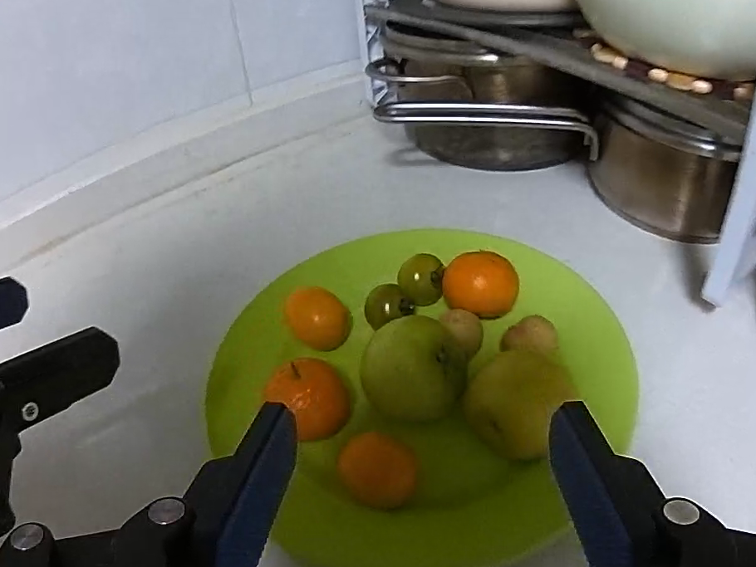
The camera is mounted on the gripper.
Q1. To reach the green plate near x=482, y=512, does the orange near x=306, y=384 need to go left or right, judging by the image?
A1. right

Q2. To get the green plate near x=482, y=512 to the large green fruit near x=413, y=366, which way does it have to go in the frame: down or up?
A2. up

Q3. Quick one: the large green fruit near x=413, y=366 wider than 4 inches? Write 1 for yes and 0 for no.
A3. 0

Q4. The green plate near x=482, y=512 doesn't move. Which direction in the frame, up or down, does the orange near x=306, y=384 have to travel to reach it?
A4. down

